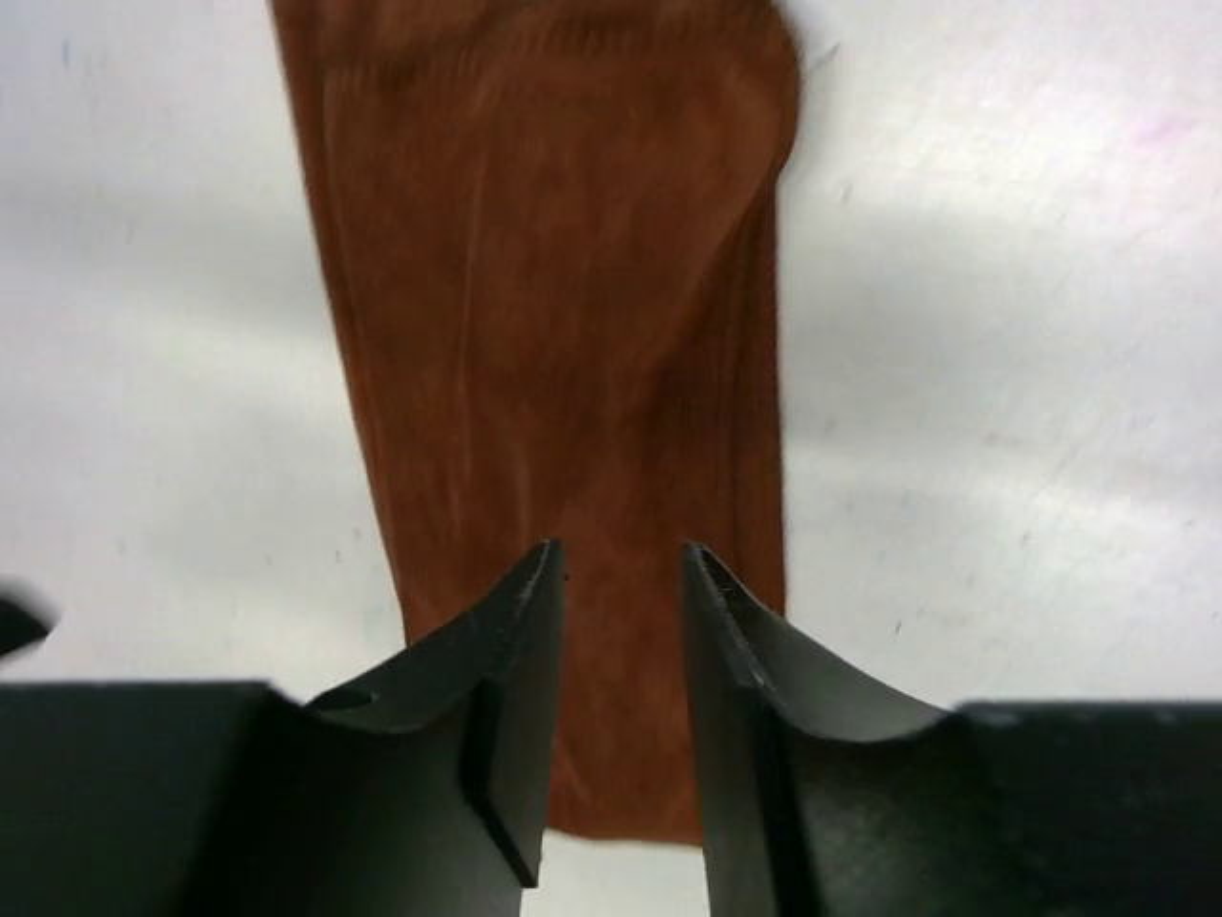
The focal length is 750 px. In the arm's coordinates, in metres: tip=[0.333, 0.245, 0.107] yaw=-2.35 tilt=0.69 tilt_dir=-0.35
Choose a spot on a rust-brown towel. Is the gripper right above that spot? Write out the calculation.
Rust-brown towel: pixel (554, 325)
Going straight down, the gripper lands at: (718, 458)
Gap right in the image ≈ -0.048 m
Gap up in the image ≈ 0.040 m
Image right, in the arm's axes = (cos(yaw), sin(yaw)) = (cos(-2.35), sin(-2.35)) = (-0.703, -0.711)
Image up, in the arm's axes = (-sin(yaw), cos(yaw)) = (0.711, -0.703)
Move = gap right · image right + gap up · image up = -0.048 · (-0.703, -0.711) + 0.040 · (0.711, -0.703) = (0.062, 0.006) m
Goal = tip + move = (0.333, 0.245) + (0.062, 0.006) = (0.395, 0.251) m
Length of the move = √(0.062² + 0.006²) = 0.062 m
Lined up (within 0.02 m)? 0.062 ≥ 0.02, so no
